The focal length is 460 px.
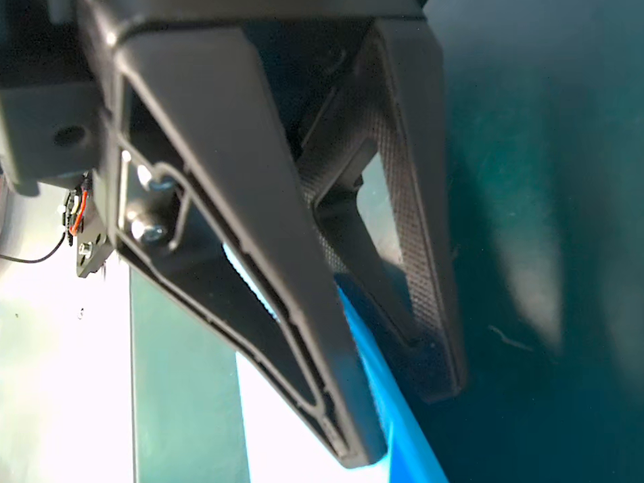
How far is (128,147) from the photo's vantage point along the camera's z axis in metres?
0.093

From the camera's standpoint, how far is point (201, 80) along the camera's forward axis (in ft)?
0.272

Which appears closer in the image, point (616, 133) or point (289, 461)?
point (616, 133)

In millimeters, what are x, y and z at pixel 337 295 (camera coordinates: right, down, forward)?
(4, 10, 91)

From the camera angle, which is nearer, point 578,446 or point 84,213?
point 578,446

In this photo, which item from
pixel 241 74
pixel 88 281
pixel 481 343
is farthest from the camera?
pixel 88 281

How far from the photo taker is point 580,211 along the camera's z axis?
0.118m

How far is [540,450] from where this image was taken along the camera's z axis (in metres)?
0.112

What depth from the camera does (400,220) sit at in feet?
0.347

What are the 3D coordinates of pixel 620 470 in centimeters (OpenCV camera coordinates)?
(7.1, 5.1, 9.8)

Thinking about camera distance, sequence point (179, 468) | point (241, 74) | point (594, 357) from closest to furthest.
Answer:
point (241, 74) < point (594, 357) < point (179, 468)

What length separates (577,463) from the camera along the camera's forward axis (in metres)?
0.105

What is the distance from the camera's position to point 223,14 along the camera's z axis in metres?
0.086

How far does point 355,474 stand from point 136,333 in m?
0.231

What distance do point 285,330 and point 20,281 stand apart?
68.5cm

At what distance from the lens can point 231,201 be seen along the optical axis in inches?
3.29

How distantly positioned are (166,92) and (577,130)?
0.106 metres

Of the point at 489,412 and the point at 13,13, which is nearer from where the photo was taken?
the point at 13,13

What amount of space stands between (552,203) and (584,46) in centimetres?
4.2

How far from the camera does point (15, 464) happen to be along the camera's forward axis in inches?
19.81

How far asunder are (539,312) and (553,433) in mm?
30

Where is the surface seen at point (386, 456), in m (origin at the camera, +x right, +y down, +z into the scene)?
(0.015, 0.044, 0.095)

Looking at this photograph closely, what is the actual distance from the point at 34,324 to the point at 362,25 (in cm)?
57.3
